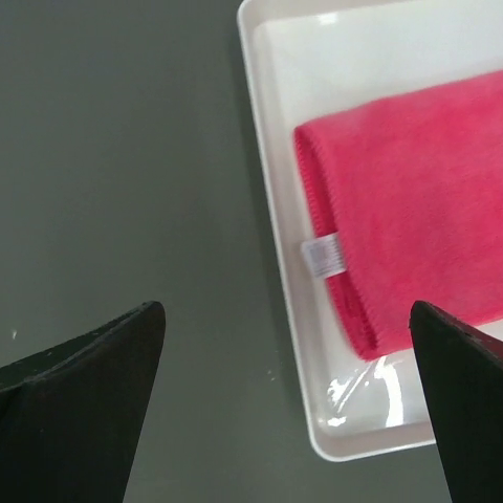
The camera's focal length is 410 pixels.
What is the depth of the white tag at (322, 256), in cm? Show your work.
Actual span ≈ 2.5 cm
Endpoints: (317, 238), (329, 277)
Span in pixels = √((329 - 317)² + (277 - 238)²) = 41 px
Distance from the camera = focal length · actual span / span in pixels = 410 · 2.5 / 41 = 25.0 cm
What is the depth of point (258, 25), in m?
0.261
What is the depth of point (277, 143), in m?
0.266
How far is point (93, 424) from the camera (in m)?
0.095
